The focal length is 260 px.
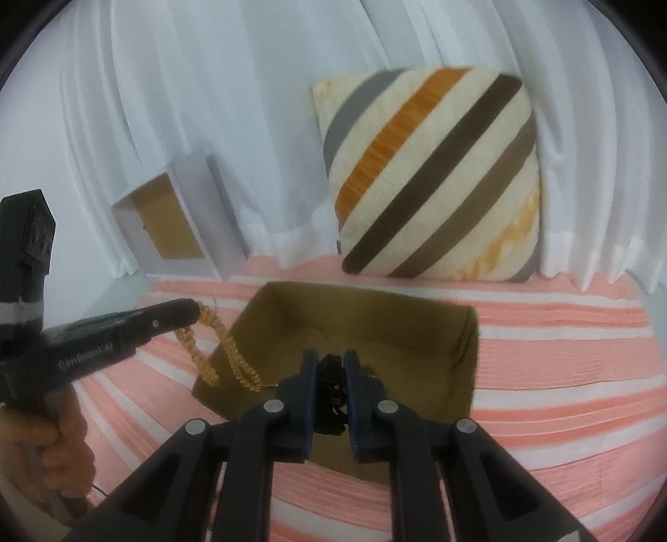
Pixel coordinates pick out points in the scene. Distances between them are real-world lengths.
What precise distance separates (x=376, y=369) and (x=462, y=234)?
9.58 inches

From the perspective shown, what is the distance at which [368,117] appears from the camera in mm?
336

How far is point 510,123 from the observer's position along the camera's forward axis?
26.0 centimetres

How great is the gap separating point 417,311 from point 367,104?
1.063 ft

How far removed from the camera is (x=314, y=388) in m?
0.09

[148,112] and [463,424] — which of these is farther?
[148,112]

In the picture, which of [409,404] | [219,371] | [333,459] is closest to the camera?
[333,459]

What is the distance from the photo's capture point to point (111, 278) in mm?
861

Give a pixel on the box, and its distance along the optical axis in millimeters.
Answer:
(467, 333), 261 millimeters

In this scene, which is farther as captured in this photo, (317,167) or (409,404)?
(317,167)

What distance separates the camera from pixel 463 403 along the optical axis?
0.19m

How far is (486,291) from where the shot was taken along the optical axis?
1.261ft

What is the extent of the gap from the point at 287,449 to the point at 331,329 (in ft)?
1.05

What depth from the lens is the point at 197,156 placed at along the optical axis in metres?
0.46

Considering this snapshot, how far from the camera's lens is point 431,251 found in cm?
39.4

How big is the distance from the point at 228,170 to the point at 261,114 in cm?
17.8

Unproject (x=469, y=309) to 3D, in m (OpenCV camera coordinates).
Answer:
(0.156, 0.025, 0.252)

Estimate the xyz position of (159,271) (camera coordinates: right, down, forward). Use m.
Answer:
(-0.591, -0.055, 0.746)
